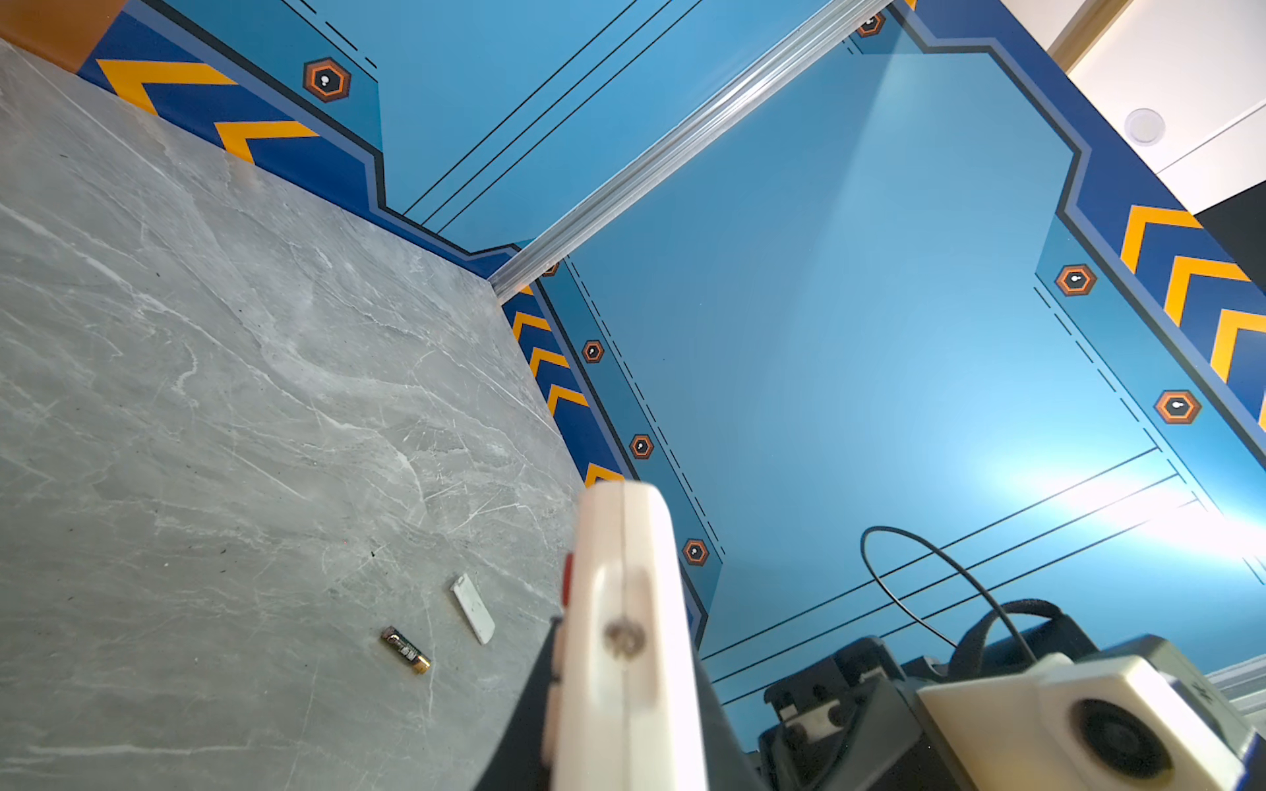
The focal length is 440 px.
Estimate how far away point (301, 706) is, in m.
0.272
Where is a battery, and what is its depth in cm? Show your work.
Pixel: (393, 638)
Edge pixels: (384, 629), (428, 670)
Apparent size = √((428 − 384)² + (670 − 629)²) = 60 px
True size ≈ 4.7 cm
Depth = focal length × true size ÷ apparent size = 440 × 4.7 ÷ 60 = 34.5 cm
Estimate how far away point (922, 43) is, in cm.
70.5
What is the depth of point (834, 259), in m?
0.734
